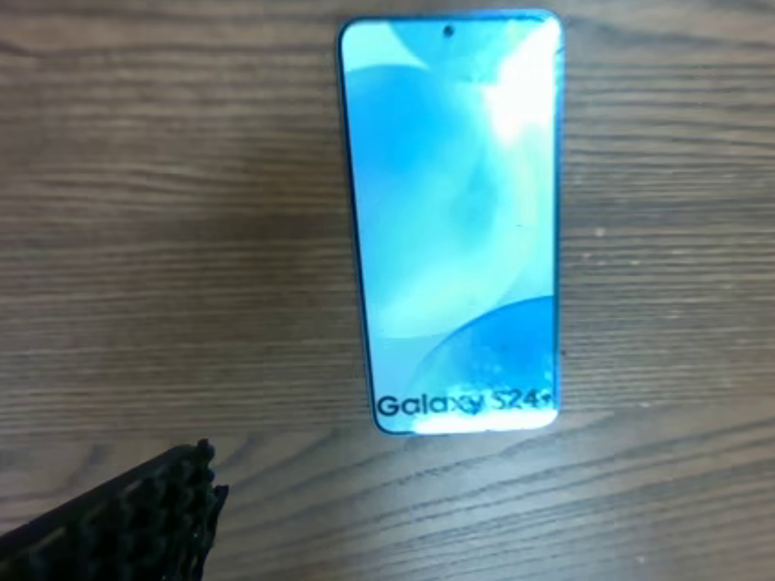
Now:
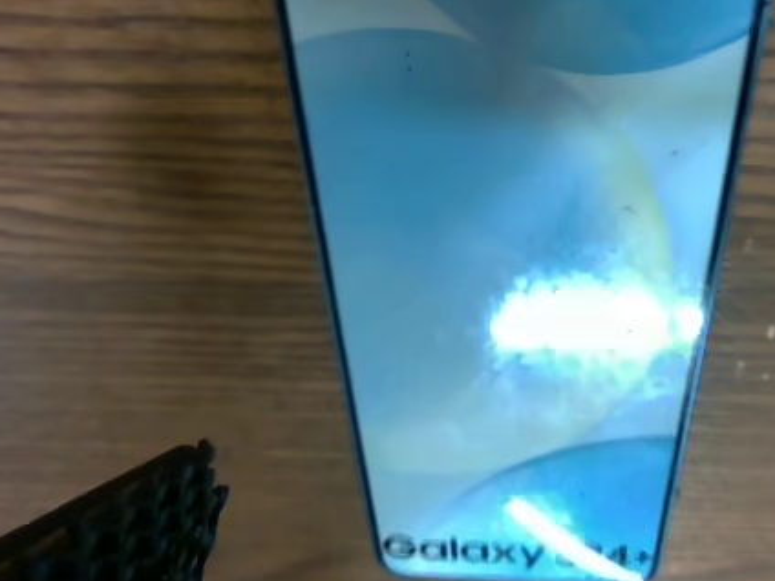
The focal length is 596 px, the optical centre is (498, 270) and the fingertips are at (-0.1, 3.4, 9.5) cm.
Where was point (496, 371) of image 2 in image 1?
[448, 254]
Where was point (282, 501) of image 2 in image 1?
[308, 384]
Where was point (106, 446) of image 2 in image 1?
[193, 347]
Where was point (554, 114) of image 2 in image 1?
[467, 106]
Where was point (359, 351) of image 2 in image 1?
[369, 248]
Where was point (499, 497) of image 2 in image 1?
[452, 355]
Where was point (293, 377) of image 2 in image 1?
[322, 281]
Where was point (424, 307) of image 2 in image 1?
[408, 215]
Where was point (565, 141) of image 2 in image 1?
[475, 123]
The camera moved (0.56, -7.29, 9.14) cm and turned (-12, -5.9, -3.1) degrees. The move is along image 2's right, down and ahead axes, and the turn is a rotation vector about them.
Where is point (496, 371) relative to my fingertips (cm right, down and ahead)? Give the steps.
Same point in image 1: (448, 254)
Lens distortion: small
Corrected for the turn = (448, 254) rotated by (12, 5.9, 3.1) degrees = (514, 126)
Disparity in y = 126 - 371 = -245 px
Pixels from centre = 126 - 270 = -144 px
Depth = (focal length · move down - pixels from centre · move ahead) / disparity = (596 · (-7.29) - (-144) · 9.14) / (-245) = (-4344.84 - (-1316.16)) / (-245) = -3028.68 / (-245) = 12.4 cm
Right of the camera = (x - centre x) · depth / focal length = (496 - 498) · 12.4 / 596 = 0.0 cm
Down from the camera = (y - centre y) · depth / focal length = (371 - 270) · 12.4 / 596 = 2.1 cm
From the fingertips = (right, down, depth) - fingertips = (0.0, 2.1, 12.4) - (-0.1, 3.4, 9.5) = (0.1, -1.3, 2.9) cm
Between the fingers? no
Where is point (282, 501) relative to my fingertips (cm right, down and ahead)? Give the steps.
Same point in image 1: (308, 384)
Lens distortion: small
Corrected for the turn = (308, 384) rotated by (12, 5.9, 3.1) degrees = (374, 248)
Disparity in y = 248 - 501 = -253 px
Pixels from centre = 248 - 270 = -22 px
Depth = (focal length · move down - pixels from centre · move ahead) / disparity = (596 · (-7.29) - (-22) · 9.14) / (-253) = (-4344.84 - (-201.08)) / (-253) = -4143.76 / (-253) = 16.4 cm
Right of the camera = (x - centre x) · depth / focal length = (282 - 498) · 16.4 / 596 = -5.9 cm
Down from the camera = (y - centre y) · depth / focal length = (501 - 270) · 16.4 / 596 = 6.4 cm
From the fingertips = (right, down, depth) - fingertips = (-5.9, 6.4, 16.4) - (-0.1, 3.4, 9.5) = (-5.8, 3.0, 6.9) cm
Between the fingers? no
